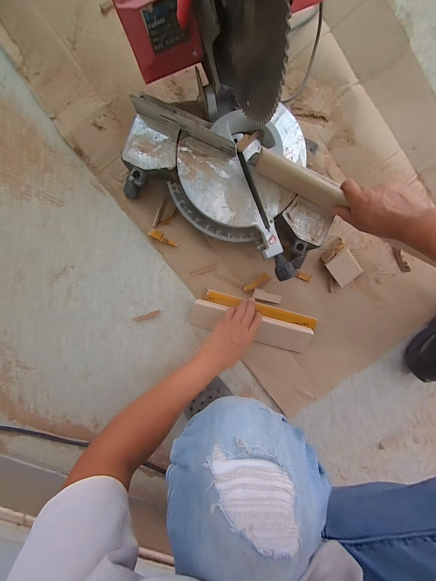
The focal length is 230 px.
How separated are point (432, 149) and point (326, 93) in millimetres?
270

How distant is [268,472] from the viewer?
18.9cm

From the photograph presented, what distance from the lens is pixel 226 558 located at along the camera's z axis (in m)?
0.17

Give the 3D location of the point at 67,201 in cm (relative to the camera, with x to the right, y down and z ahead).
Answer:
(-35.0, -20.8, 54.5)

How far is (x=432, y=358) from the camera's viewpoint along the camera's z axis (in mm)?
550

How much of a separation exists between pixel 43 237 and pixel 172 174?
0.34 meters

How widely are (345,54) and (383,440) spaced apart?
36.93 inches

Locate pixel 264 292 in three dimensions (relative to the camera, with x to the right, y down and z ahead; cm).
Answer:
(11.3, 0.6, 57.5)

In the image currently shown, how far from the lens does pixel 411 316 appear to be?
1.952 feet

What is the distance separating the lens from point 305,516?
18.1 cm

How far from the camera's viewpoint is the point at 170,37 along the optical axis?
35.1 cm

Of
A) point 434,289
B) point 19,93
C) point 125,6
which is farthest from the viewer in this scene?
point 434,289

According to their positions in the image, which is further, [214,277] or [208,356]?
[214,277]

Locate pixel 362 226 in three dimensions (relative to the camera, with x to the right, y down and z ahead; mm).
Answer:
(254, -113, 413)

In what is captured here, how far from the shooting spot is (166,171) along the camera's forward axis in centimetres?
48.1

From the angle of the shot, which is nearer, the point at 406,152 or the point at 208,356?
the point at 208,356

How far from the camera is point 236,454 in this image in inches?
7.74

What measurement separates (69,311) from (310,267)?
0.61 m

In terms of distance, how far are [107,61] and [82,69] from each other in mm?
56

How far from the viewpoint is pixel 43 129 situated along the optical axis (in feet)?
1.70

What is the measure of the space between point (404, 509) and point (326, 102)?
2.426ft

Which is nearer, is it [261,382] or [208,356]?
[208,356]

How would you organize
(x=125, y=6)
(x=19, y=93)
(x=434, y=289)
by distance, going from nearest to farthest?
(x=125, y=6), (x=19, y=93), (x=434, y=289)
